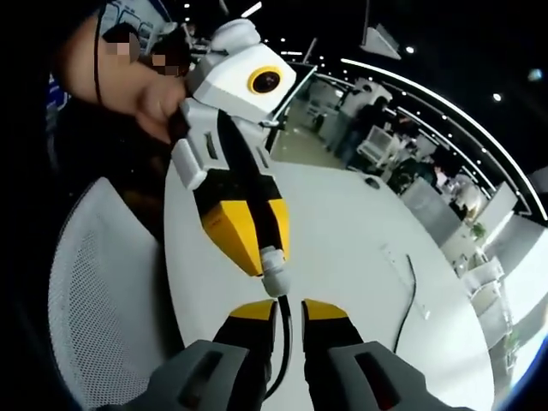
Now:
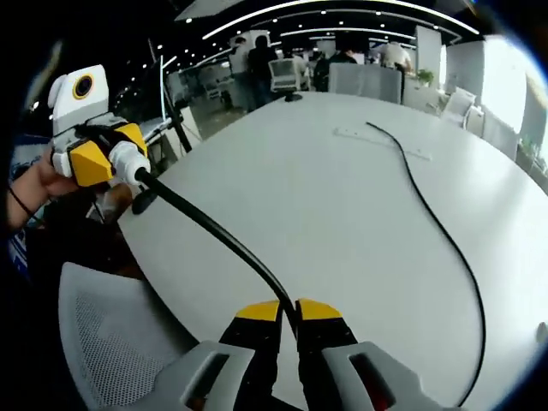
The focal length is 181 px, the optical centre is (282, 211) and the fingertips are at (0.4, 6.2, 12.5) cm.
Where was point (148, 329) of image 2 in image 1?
[139, 289]
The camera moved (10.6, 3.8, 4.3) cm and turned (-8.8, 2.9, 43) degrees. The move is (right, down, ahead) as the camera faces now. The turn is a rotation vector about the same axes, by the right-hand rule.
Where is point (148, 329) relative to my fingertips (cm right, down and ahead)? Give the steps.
Match in image 1: (139, 289)
Lens distortion: too large to triangulate
Depth ≈ 17.8 cm
Right of the camera ≈ -20.9 cm
Down from the camera ≈ 18.3 cm
Offset = (right, down, depth) − fingertips = (-20.9, 18.3, 17.8) − (0.4, 6.2, 12.5) = (-21.3, 12.1, 5.3) cm
Between the fingers? no
